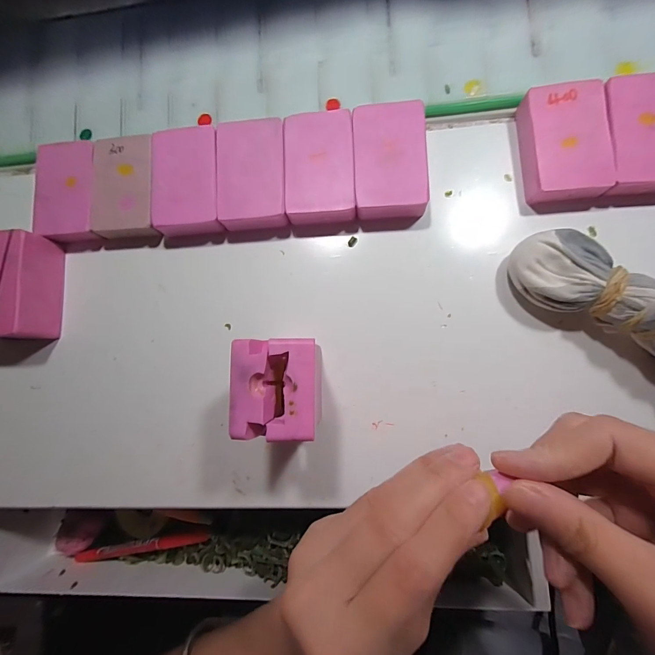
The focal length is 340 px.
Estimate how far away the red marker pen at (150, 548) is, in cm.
30.6
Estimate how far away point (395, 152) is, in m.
0.217
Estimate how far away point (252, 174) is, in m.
0.225
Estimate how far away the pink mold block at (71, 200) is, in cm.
24.3
